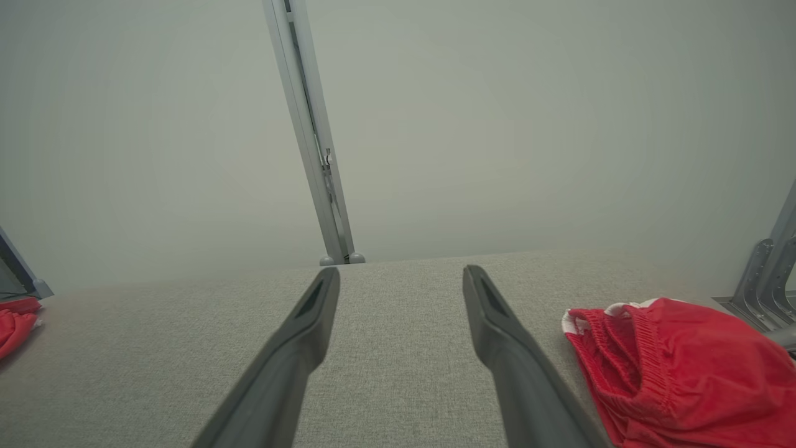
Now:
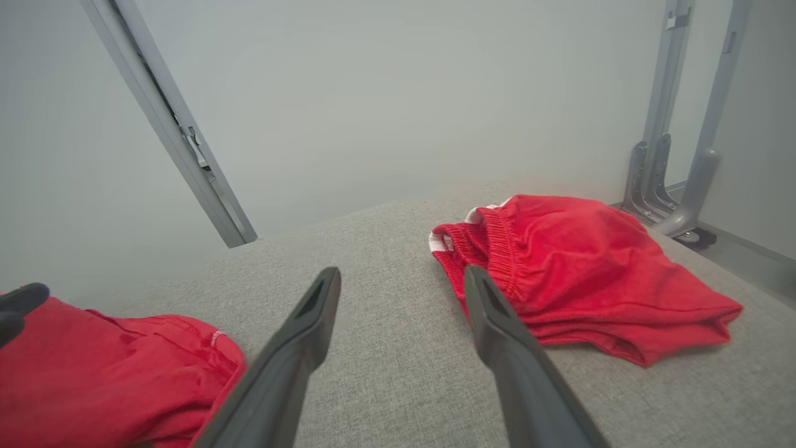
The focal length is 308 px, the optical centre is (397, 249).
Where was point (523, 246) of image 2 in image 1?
[669, 356]
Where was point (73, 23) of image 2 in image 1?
[257, 47]
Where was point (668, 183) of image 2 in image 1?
[788, 287]
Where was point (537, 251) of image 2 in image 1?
[684, 365]
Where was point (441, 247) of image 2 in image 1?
[573, 330]
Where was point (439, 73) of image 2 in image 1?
[564, 137]
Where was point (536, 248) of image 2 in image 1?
[683, 362]
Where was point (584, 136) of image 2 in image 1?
[705, 222]
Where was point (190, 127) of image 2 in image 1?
[328, 148]
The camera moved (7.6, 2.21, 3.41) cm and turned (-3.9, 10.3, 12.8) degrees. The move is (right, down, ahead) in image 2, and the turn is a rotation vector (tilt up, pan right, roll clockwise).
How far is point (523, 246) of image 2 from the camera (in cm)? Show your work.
Match in image 1: (669, 356)
Lens distortion: too large to triangulate
Estimated depth ≈ 21.7 cm
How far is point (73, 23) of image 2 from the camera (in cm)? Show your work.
Match in image 1: (257, 47)
Lens distortion: too large to triangulate
Estimated depth ≈ 45.8 cm
